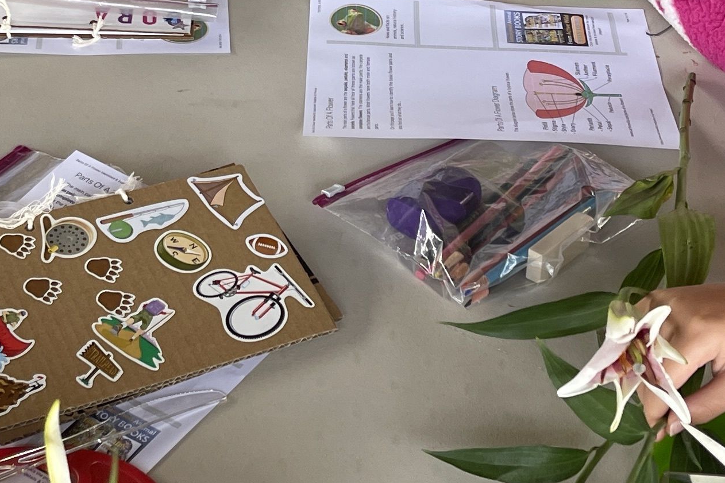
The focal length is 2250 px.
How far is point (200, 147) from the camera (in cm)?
159.0
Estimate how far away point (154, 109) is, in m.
1.634
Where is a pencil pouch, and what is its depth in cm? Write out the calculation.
Position in the image: (484, 211)
Opposite edges: (315, 204), (632, 216)
Apparent size = √((632 - 315)² + (216 - 204)²) = 317 px
Actual size ≈ 21.6 cm
Distance = focal length × actual size / apparent size = 2250 × 21.6 / 317 = 153.3 cm
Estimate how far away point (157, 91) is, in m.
1.657
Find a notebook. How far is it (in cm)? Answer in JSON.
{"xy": [111, 299], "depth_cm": 141.9}
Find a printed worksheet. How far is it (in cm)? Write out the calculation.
Position in the image: (481, 72)
Opposite edges: (310, 58), (662, 86)
Apparent size = √((662 - 310)² + (86 - 58)²) = 353 px
Actual size ≈ 26.8 cm
Distance = focal length × actual size / apparent size = 2250 × 26.8 / 353 = 170.8 cm
